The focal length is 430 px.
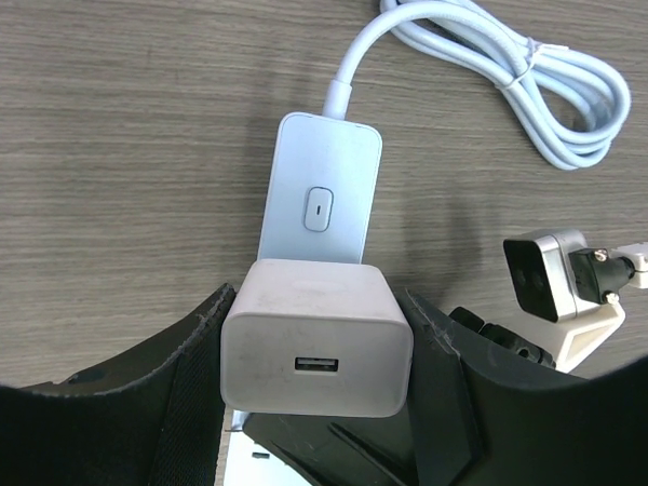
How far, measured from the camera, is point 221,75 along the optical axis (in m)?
0.223

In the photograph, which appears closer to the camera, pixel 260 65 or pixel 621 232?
pixel 260 65

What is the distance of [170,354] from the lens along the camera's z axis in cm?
8.7

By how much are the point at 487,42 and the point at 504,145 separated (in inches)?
2.63

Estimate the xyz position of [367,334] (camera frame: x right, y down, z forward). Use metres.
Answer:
(0.012, 0.024, 0.111)

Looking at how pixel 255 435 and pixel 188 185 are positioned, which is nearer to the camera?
pixel 255 435

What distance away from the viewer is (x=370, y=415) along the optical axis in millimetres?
115

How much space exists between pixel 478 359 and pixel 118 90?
210mm

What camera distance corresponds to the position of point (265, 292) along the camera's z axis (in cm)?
12.4

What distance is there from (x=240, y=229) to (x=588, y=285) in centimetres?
17.1

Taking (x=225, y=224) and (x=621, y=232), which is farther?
(x=621, y=232)

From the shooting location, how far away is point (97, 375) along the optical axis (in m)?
0.075

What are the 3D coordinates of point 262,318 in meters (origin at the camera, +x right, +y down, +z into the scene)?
(-0.016, 0.019, 0.110)

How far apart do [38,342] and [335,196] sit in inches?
6.64

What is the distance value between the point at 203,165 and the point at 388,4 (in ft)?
0.435

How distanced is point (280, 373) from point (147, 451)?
0.155ft

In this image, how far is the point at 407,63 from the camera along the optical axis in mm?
249

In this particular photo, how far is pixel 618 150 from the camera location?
29.4cm

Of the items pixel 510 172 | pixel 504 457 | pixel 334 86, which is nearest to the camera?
pixel 504 457

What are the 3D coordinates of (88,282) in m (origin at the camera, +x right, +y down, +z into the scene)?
(-0.120, 0.020, 0.216)

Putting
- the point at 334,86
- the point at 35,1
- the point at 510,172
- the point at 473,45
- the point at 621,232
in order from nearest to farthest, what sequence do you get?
the point at 334,86 → the point at 35,1 → the point at 473,45 → the point at 510,172 → the point at 621,232

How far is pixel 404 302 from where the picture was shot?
5.15 inches

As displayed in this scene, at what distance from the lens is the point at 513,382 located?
66 mm
